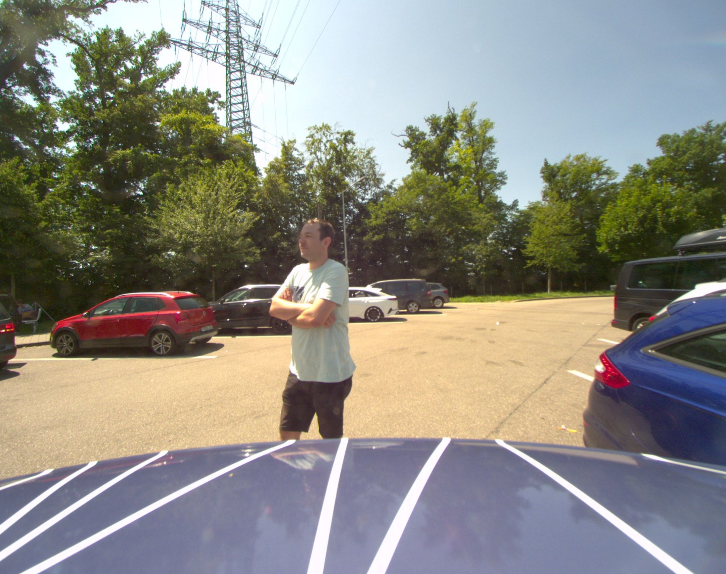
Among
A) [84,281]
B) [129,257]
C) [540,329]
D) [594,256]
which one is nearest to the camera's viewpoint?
[540,329]

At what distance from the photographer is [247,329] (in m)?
9.34

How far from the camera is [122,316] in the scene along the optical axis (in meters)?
6.70

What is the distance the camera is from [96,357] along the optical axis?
730cm

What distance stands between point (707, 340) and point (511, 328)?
9481 mm

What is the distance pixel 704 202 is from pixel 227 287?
65.9m

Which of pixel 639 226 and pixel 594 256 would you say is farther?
pixel 594 256

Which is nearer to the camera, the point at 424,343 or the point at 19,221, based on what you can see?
the point at 424,343

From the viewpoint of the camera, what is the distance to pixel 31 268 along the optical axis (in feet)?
36.3

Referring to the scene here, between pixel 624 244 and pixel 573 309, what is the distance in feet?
51.3

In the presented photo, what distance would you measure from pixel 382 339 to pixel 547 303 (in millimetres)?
16272

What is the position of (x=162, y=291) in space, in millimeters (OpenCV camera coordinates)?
(-13478, 304, 19501)

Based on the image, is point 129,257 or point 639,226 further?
point 639,226

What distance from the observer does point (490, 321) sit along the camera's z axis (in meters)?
12.5

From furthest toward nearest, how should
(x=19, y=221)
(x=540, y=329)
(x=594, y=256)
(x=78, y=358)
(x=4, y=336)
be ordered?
(x=594, y=256)
(x=19, y=221)
(x=540, y=329)
(x=78, y=358)
(x=4, y=336)

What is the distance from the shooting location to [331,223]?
28.8 meters

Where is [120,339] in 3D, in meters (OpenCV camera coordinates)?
(-5.56, 1.21, 6.58)

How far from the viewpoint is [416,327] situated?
11.3 m

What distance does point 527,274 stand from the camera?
3591 cm

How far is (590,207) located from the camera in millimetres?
42712

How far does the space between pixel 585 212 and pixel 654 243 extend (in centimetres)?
1394

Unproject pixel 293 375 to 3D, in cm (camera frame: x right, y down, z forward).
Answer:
(-40, 51, 171)

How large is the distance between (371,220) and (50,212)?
2082cm
